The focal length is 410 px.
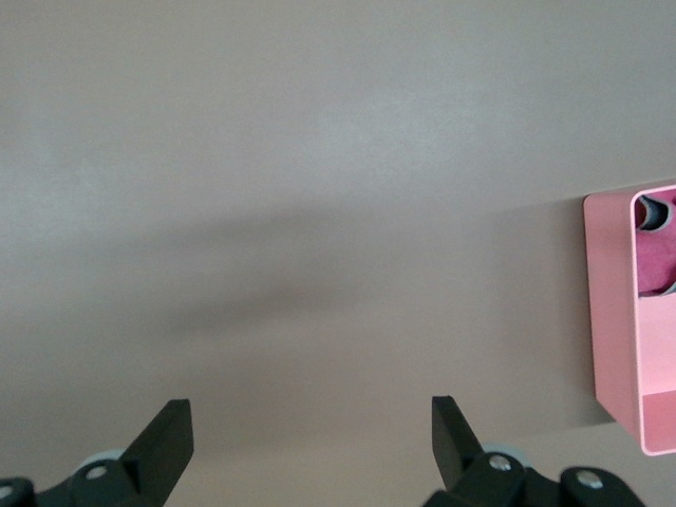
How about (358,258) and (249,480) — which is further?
(249,480)

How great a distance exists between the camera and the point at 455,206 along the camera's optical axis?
52.9 centimetres

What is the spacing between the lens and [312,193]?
0.524 m

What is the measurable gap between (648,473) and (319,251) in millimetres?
586

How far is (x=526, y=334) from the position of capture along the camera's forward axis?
560 millimetres

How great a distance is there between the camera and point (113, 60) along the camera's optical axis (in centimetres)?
49.3

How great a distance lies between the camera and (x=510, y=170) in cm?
52.1

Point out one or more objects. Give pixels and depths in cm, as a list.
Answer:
- cloth (657, 265): 51.3 cm
- bin (613, 306): 49.3 cm

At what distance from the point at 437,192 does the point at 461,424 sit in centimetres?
42.9

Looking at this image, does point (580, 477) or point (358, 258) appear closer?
point (580, 477)

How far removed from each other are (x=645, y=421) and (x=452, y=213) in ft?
1.227

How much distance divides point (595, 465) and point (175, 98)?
773 mm

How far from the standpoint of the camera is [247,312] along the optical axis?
55.1cm

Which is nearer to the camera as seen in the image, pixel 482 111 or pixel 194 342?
pixel 482 111

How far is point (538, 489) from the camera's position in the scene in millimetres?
100

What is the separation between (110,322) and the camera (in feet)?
1.811

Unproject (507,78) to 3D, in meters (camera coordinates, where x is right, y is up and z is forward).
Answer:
(0.206, 0.218, 0.501)

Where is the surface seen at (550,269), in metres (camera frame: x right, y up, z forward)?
(0.282, -0.020, 0.545)
